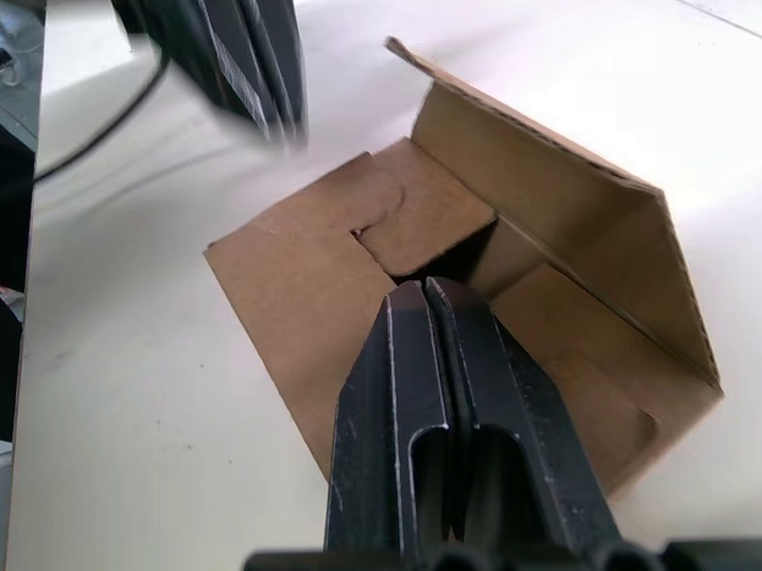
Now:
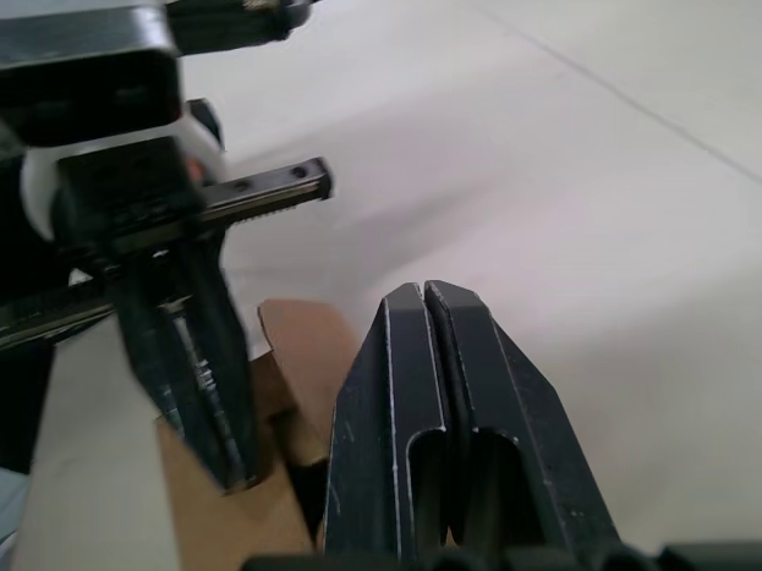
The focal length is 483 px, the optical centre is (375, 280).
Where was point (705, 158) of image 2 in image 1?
[722, 37]
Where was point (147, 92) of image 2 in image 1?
out of view
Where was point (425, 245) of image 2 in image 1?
hidden
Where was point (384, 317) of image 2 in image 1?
on the gripper
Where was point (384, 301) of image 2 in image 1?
on the gripper
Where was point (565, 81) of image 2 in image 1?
out of view
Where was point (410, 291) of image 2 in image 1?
on the gripper
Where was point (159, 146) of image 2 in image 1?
out of view
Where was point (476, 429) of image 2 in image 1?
on the gripper
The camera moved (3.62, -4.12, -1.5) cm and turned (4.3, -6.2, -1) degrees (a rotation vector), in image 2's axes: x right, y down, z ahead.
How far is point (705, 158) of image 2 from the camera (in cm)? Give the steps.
Same point in image 1: (722, 37)
Lens distortion: too large to triangulate
Estimated depth ≈ 25.2 cm
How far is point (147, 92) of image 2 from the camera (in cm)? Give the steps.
Same point in image 1: out of view, so can't triangulate
Estimated depth ≈ 11.0 cm
